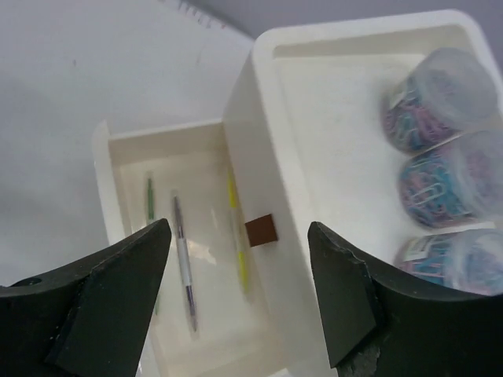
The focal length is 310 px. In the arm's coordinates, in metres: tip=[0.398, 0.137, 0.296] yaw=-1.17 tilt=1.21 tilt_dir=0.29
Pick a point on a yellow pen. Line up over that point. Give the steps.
Yellow pen: pixel (231, 198)
Spot straight below the gripper: (193, 260)
Gap right in the picture ~ 0.037 m
Gap up in the picture ~ 0.070 m
Picture right, in the arm's axes = (cos(yaw), sin(yaw)) = (cos(-1.17), sin(-1.17)) = (0.390, -0.921)
Picture up, in the arm's axes = (-sin(yaw), cos(yaw)) = (0.921, 0.390)
Move = gap right * picture right + gap up * picture up = 0.037 * (0.390, -0.921) + 0.070 * (0.921, 0.390) = (0.079, -0.007) m
Goal = tip + move = (0.398, 0.137) + (0.079, -0.007) = (0.477, 0.130) m
Length of the move = sqrt(0.079**2 + (-0.007)**2) = 0.079 m
Lined up before the move (within 0.02 m)? 0.079 >= 0.02, so no
